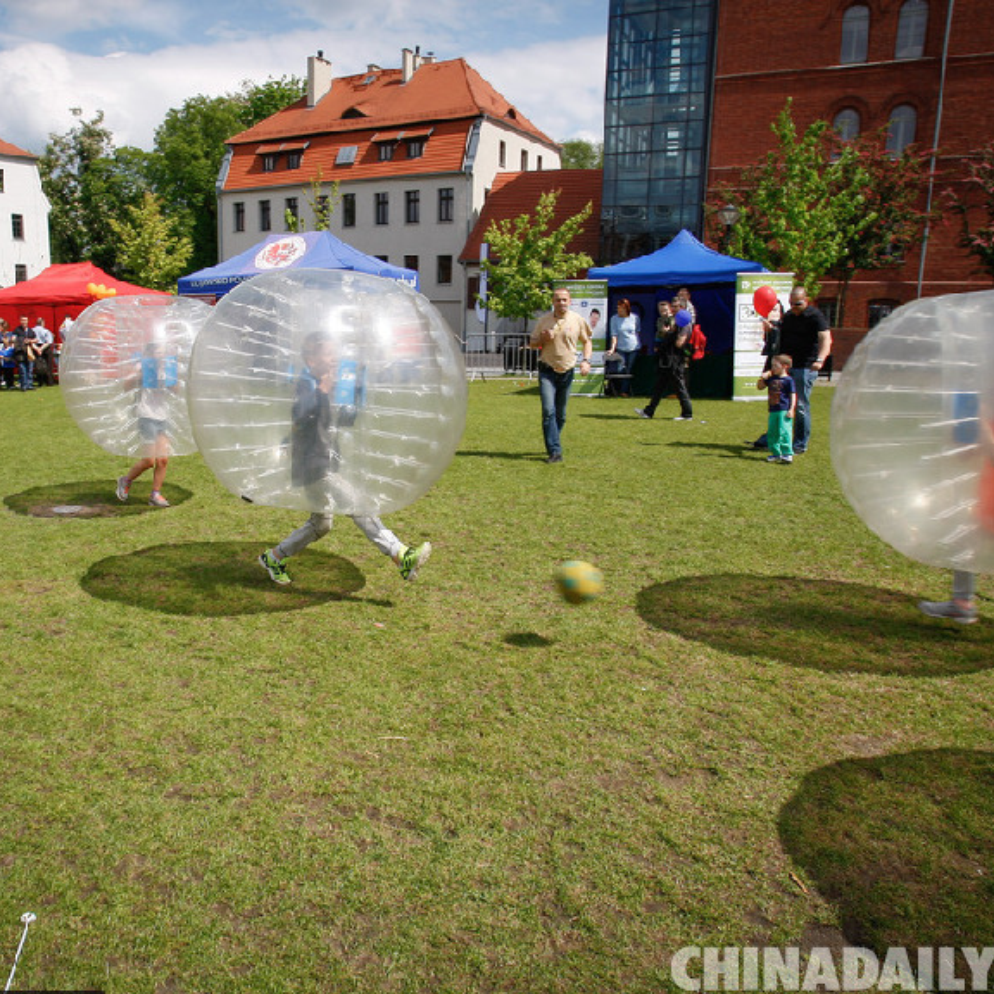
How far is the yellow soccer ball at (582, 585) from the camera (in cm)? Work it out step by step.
Opposite edges: (554, 581), (604, 581)
True size ≈ 30.4 cm
Apparent size = 604 - 554 = 50 px
Focal length ≈ 850 px
Distance = focal length * true size / apparent size = 850 * 30.4 / 50 = 516.8 cm
